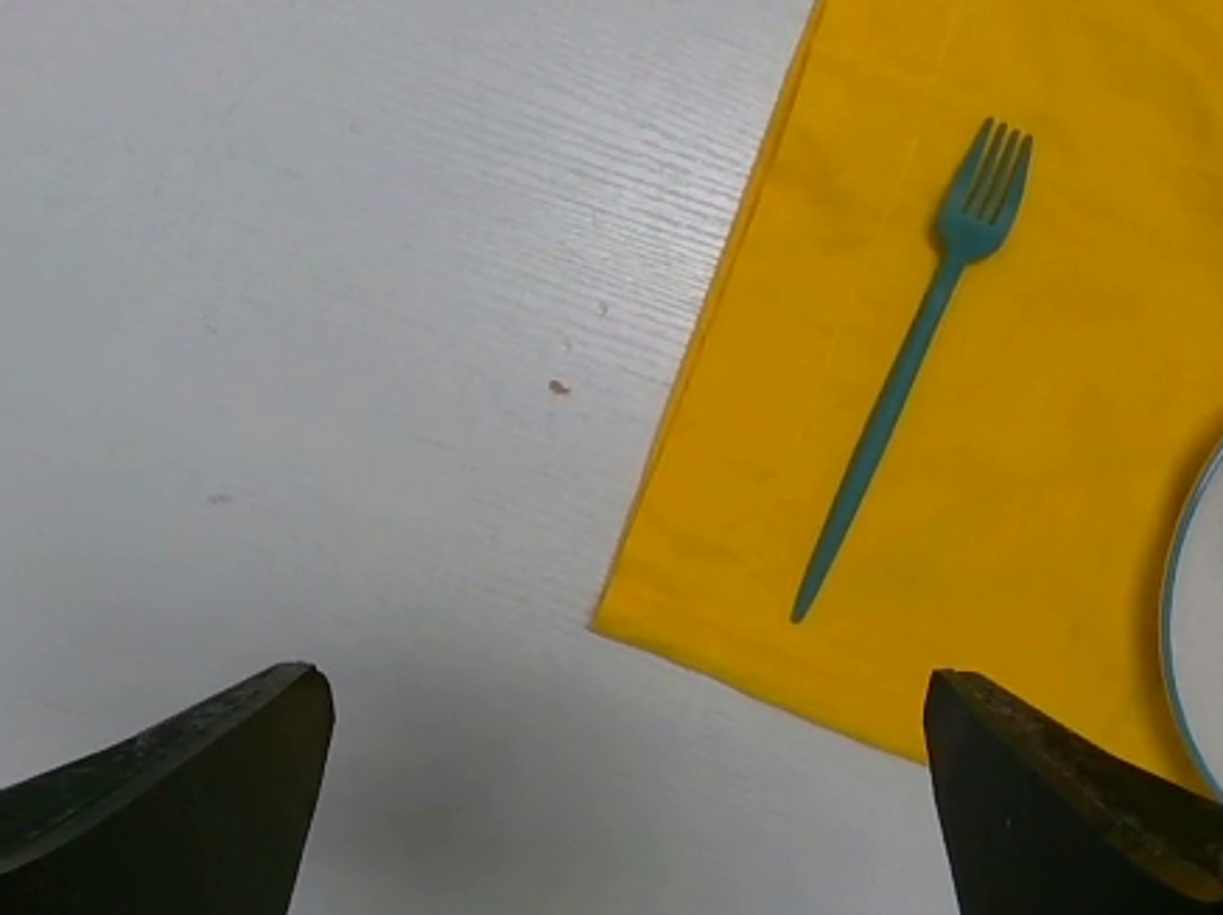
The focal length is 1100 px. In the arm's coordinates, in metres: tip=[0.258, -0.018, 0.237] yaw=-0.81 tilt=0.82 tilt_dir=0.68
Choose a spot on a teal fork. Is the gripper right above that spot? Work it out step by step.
Teal fork: pixel (978, 211)
Spot straight below the gripper: (593, 571)
Offset right in the image ≈ 0.124 m
Offset up in the image ≈ 0.118 m
Image right, in the arm's axes = (cos(yaw), sin(yaw)) = (cos(-0.81), sin(-0.81)) = (0.689, -0.724)
Image up, in the arm's axes = (-sin(yaw), cos(yaw)) = (0.724, 0.689)
Move = offset right × image right + offset up × image up = 0.124 × (0.689, -0.724) + 0.118 × (0.724, 0.689) = (0.171, -0.008) m
Goal = tip + move = (0.258, -0.018) + (0.171, -0.008) = (0.429, -0.026) m
Length of the move = √(0.171² + (-0.008)²) = 0.171 m
Lined up (within 0.02 m)? 0.171 ≥ 0.02, so no
